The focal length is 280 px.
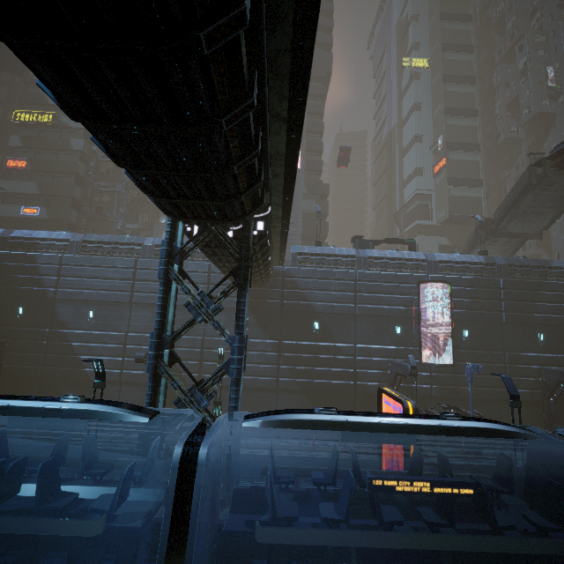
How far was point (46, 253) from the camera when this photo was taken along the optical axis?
76.3 ft

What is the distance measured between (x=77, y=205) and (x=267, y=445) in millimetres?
36126

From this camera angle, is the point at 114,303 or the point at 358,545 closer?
the point at 358,545

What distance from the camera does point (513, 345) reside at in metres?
22.8

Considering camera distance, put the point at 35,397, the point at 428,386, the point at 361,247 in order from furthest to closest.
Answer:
the point at 361,247 → the point at 428,386 → the point at 35,397

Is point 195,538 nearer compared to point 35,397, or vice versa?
point 195,538

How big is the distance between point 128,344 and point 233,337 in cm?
1696

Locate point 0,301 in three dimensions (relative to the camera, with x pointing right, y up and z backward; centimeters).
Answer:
(-2232, -157, -2236)

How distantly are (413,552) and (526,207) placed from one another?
98.7ft

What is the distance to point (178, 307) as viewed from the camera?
74.3ft

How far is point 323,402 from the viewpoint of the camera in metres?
21.8

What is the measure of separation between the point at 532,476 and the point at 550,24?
7145cm

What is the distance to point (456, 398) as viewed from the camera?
868 inches

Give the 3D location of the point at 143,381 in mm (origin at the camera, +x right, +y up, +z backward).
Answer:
(-10582, -7559, -21500)

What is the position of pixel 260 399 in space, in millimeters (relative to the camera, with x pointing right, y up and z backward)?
(-1660, -9048, -21688)

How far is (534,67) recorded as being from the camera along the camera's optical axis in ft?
148

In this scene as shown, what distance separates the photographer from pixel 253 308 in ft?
74.0

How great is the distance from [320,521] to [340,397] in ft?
55.9

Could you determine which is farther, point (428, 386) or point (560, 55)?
point (560, 55)

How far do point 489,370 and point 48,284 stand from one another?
35.6m

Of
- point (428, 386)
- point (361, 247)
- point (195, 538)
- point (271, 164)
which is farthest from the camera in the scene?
point (361, 247)

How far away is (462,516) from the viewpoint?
6141 mm

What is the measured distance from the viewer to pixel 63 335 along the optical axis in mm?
21875
